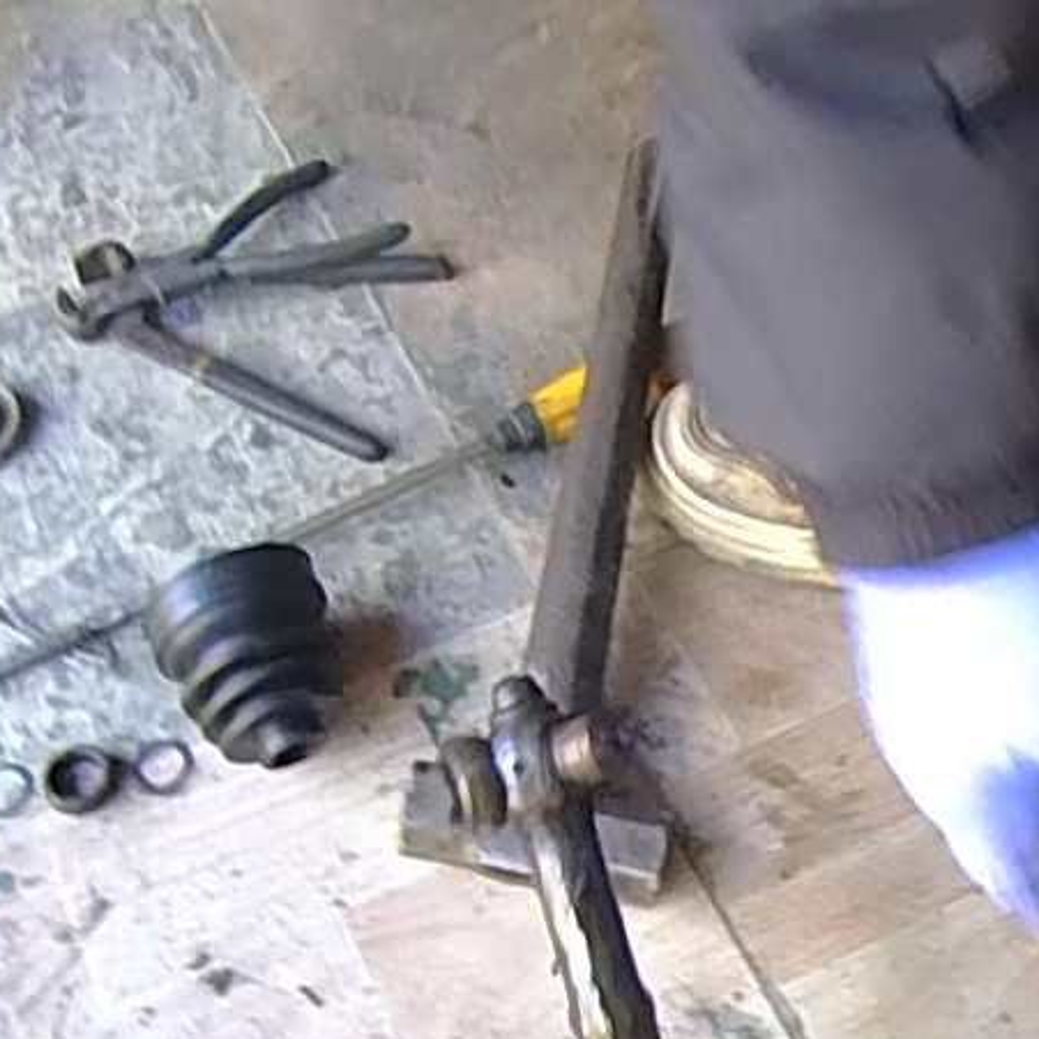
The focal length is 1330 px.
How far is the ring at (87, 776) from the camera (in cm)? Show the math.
Opposite edges: (40, 779), (123, 779)
True size ≈ 3.6 cm
Size in the image = 123 − 40 = 83 px
Depth = focal length × true size / size in the image = 1330 × 3.6 / 83 = 57.7 cm
